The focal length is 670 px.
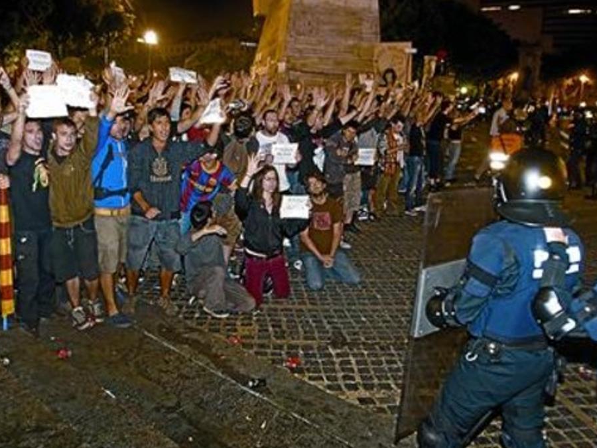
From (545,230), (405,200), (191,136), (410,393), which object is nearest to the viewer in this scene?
(545,230)

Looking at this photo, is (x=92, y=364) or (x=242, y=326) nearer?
(x=92, y=364)

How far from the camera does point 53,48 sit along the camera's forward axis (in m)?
28.9

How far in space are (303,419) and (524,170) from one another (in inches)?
88.6

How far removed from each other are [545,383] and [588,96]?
74.2 meters

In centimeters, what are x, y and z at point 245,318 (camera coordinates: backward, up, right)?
(-652, -92, -51)

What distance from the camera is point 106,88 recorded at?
6898 mm

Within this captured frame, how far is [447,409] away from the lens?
3.45 meters

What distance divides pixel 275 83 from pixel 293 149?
24.6 ft

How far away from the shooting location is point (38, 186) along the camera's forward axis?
5.49 m

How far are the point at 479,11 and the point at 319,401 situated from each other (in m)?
63.7

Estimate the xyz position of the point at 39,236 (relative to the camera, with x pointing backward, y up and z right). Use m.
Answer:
(-5.61, -0.10, -2.15)

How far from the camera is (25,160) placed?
5464 millimetres

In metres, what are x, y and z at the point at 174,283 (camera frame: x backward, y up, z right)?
(-7.48, -0.66, -1.38)

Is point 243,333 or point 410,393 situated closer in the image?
point 410,393

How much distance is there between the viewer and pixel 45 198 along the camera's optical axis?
18.3ft

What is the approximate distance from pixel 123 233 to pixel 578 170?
12443mm

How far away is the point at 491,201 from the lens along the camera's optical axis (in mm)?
4031

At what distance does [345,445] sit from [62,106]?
11.0ft

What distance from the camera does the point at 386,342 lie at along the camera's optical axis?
602 cm

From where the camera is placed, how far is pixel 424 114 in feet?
41.4

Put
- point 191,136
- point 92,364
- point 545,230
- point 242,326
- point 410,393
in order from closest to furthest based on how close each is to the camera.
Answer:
point 545,230 < point 410,393 < point 92,364 < point 242,326 < point 191,136

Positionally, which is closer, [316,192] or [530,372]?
[530,372]
